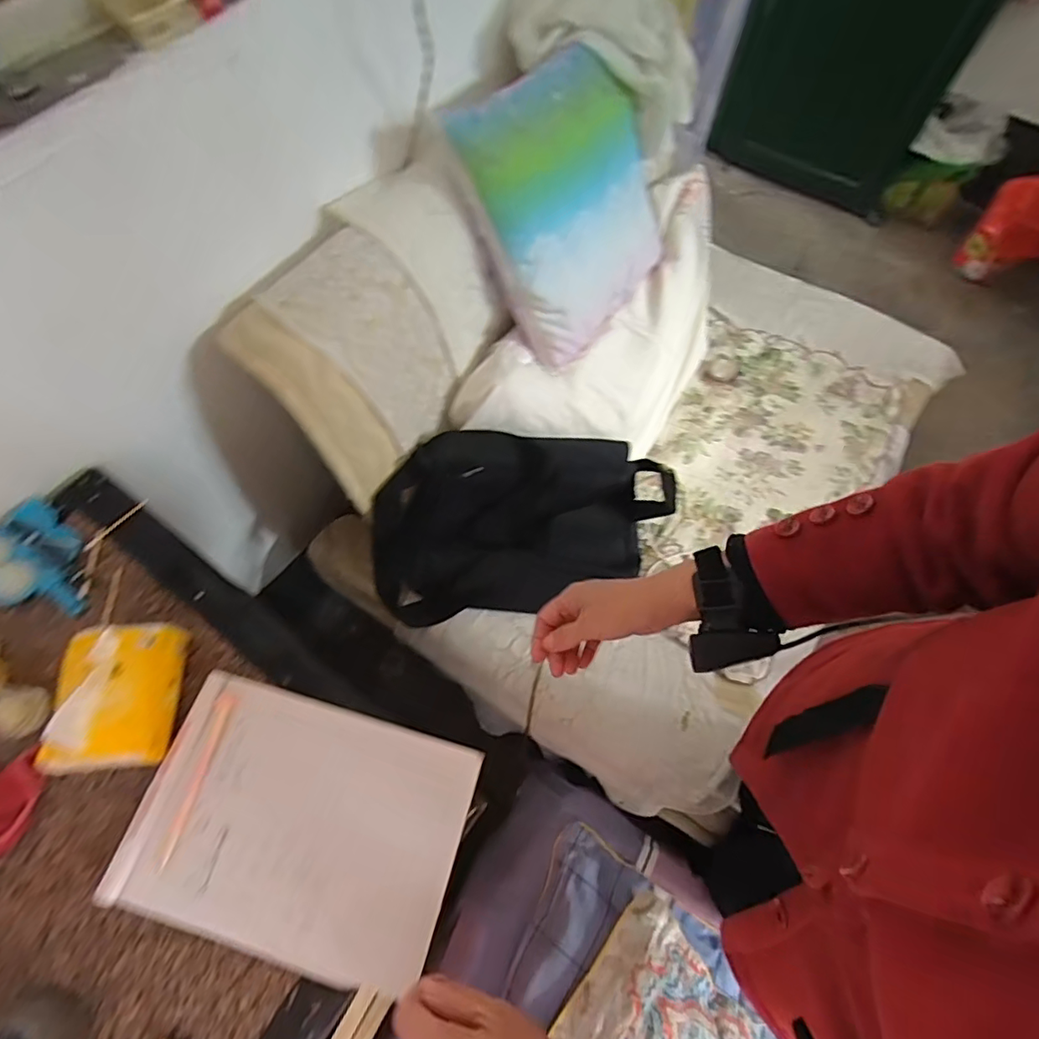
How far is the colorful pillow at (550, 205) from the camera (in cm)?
82.1
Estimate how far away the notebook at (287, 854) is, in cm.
47.4
